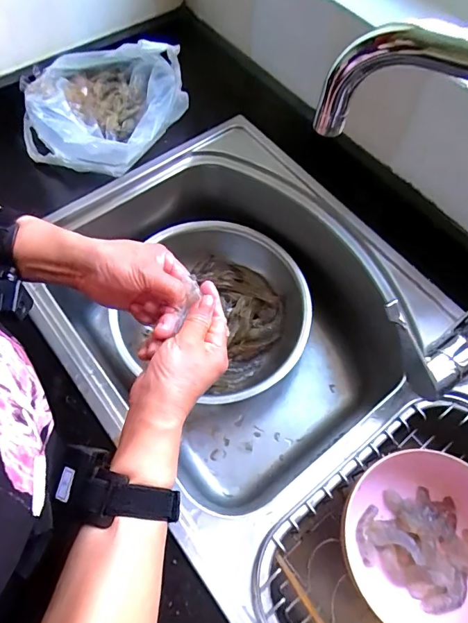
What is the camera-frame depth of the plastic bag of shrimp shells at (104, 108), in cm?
65.4
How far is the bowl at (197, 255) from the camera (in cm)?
71.6
